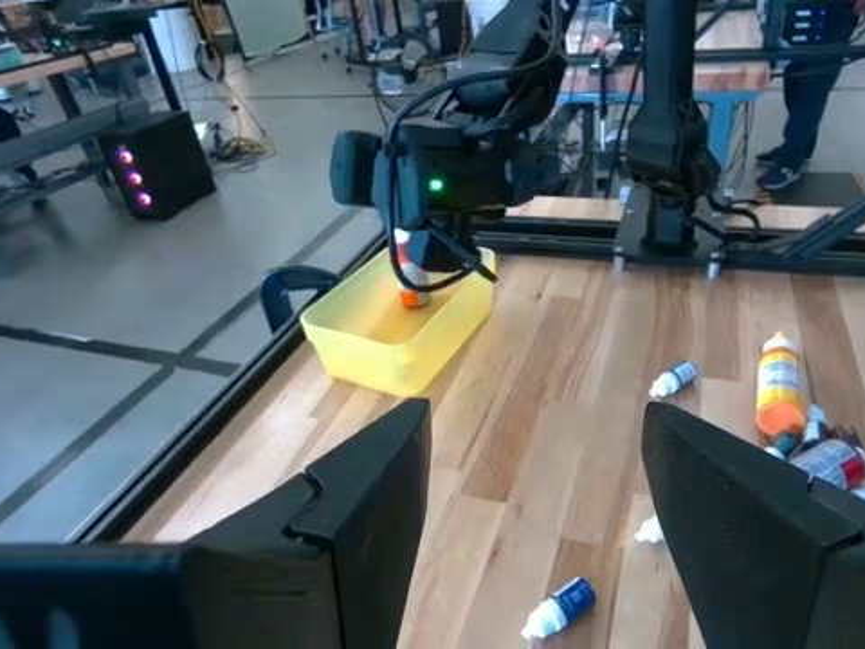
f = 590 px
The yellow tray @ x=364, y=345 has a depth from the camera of 52.6 centimetres.
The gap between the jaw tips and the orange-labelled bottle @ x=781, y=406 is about 40.9 centimetres.
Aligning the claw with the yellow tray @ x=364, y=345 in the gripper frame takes 12.7 centimetres to the left and 13.7 centimetres down.
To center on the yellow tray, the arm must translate left.
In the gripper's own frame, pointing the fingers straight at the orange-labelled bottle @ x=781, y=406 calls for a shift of 21.4 centimetres to the right and 15.6 centimetres down.
